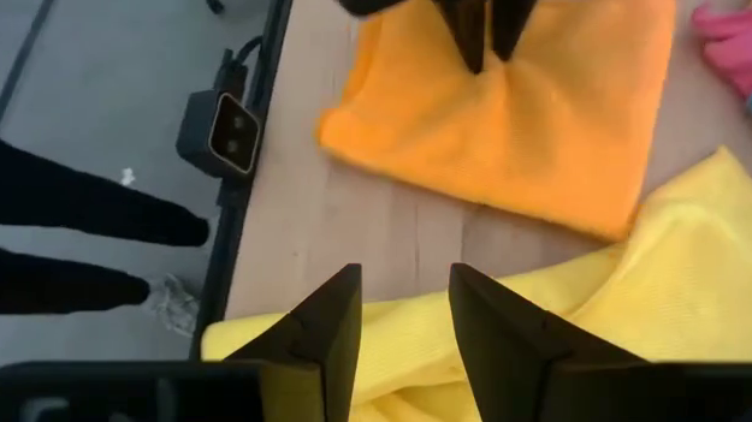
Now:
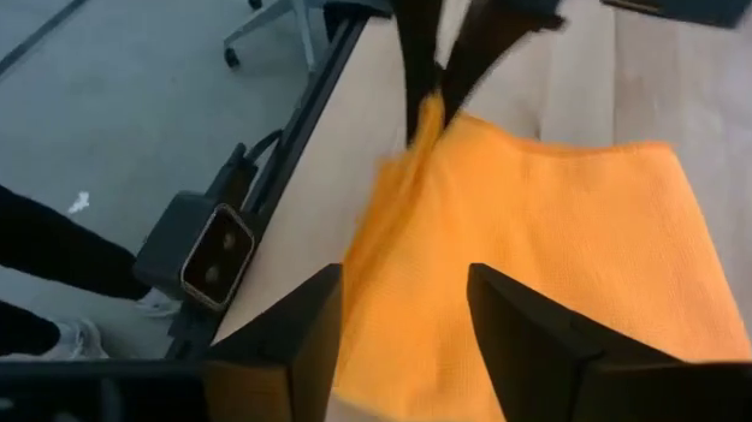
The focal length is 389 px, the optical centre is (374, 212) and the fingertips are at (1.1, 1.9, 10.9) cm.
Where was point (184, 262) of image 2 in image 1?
[209, 136]
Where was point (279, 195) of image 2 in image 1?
[270, 95]
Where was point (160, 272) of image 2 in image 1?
[193, 147]
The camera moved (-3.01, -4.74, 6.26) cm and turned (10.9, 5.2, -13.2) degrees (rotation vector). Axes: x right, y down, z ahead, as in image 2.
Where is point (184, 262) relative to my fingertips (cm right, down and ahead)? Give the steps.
In image 1: (209, 136)
Lens distortion: small
With the camera's turn undone = (209, 136) rotated by (-10.9, -5.2, 13.2) degrees = (185, 169)
Parallax in y = 169 - 262 = -93 px
Pixels from centre = 169 - 212 = -43 px
Depth = (focal length × move down - pixels from centre × move ahead) / parallax = (389 × (-4.74) - (-43) × 6.26) / (-93) = (-1843.86 - (-269.18)) / (-93) = -1574.68 / (-93) = 16.9 cm
Right of the camera = (x - centre x) × depth / focal length = (184 - 374) × 16.9 / 389 = -8.3 cm
Down from the camera = (y - centre y) × depth / focal length = (262 - 212) × 16.9 / 389 = 2.2 cm
Offset = (right, down, depth) - fingertips = (-8.3, 2.2, 16.9) - (1.1, 1.9, 10.9) = (-9.4, 0.3, 6.0) cm
Between the fingers? no
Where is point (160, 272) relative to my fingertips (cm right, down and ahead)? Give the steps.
In image 1: (193, 147)
Lens distortion: small
With the camera's turn undone = (193, 147) rotated by (-10.9, -5.2, 13.2) degrees = (165, 175)
Parallax in y = 175 - 272 = -97 px
Pixels from centre = 175 - 212 = -37 px
Depth = (focal length × move down - pixels from centre × move ahead) / parallax = (389 × (-4.74) - (-37) × 6.26) / (-97) = (-1843.86 - (-231.62)) / (-97) = -1612.24 / (-97) = 16.6 cm
Right of the camera = (x - centre x) × depth / focal length = (160 - 374) × 16.6 / 389 = -9.1 cm
Down from the camera = (y - centre y) × depth / focal length = (272 - 212) × 16.6 / 389 = 2.6 cm
Offset = (right, down, depth) - fingertips = (-9.1, 2.6, 16.6) - (1.1, 1.9, 10.9) = (-10.2, 0.7, 5.7) cm
Between the fingers? no
